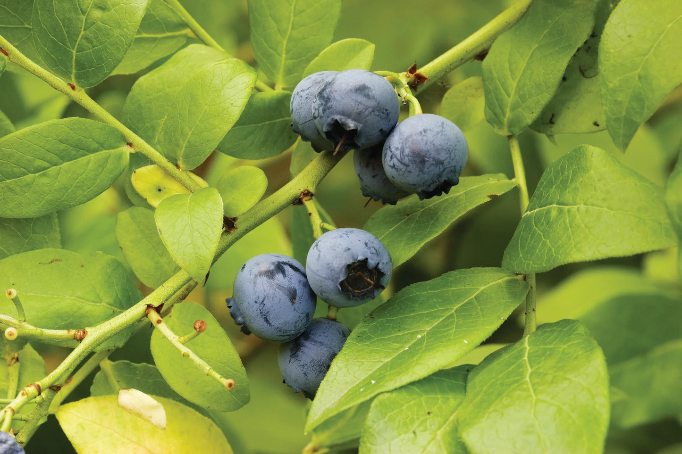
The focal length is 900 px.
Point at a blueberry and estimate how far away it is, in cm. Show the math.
Pixel: (272, 298)
Edge pixels: (256, 255), (288, 339)
Size in pixels = √((288 - 256)² + (339 - 255)²) = 90 px
Real size ≈ 1.4 cm
Depth = focal length × real size / size in pixels = 900 × 1.4 / 90 = 14.0 cm
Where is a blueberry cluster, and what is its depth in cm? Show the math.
Pixel: (378, 135)
Edge pixels: (296, 87), (458, 181)
Size in pixels = √((458 - 296)² + (181 - 87)²) = 187 px
Real size ≈ 2.8 cm
Depth = focal length × real size / size in pixels = 900 × 2.8 / 187 = 13.5 cm
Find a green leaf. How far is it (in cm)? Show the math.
Pixel: (416, 335)
Edge pixels: (306, 427), (520, 276)
Size in pixels = √((520 - 306)² + (427 - 276)²) = 262 px
Real size ≈ 3.9 cm
Depth = focal length × real size / size in pixels = 900 × 3.9 / 262 = 13.4 cm
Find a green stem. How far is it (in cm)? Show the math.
Pixel: (524, 205)
Edge pixels: (514, 136), (532, 332)
Size in pixels = √((532 - 514)² + (332 - 136)²) = 197 px
Real size ≈ 3.4 cm
Depth = focal length × real size / size in pixels = 900 × 3.4 / 197 = 15.5 cm
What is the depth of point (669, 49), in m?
0.13
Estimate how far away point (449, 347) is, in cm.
13.0
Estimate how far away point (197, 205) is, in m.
0.13
